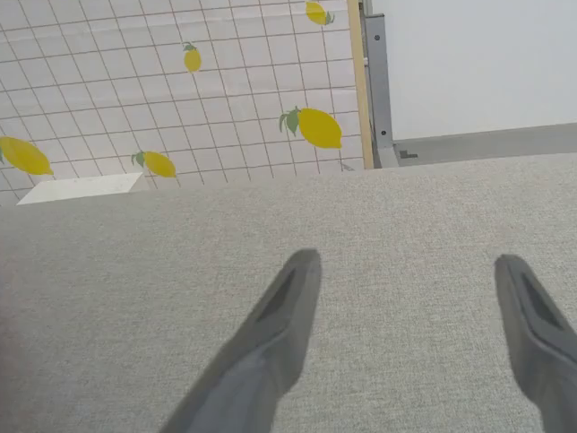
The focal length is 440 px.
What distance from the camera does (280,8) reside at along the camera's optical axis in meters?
0.775

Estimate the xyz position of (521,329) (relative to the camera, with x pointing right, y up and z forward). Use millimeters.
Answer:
(43, -21, 75)

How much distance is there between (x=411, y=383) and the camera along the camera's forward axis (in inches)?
8.05

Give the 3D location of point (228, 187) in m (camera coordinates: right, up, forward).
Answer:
(-0.050, 0.025, 0.419)

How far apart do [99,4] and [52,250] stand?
59.4 cm

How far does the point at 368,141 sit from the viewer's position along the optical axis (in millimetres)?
896

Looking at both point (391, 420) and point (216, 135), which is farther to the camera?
point (216, 135)

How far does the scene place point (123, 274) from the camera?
0.324m

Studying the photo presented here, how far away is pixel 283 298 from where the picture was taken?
0.301ft

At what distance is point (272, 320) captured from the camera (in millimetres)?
86

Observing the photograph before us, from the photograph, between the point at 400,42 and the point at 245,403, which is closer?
the point at 245,403

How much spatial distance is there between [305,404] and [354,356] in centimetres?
3.4

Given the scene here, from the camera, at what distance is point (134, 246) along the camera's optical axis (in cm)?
35.3

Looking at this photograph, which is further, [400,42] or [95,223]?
[400,42]

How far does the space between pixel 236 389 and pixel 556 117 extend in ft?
3.827

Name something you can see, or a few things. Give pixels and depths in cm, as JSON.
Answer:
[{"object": "lemon-patterned screen", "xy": [87, 38], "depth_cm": 84.6}]

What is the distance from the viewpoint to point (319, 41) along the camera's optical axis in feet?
2.612

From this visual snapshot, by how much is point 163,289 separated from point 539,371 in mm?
261
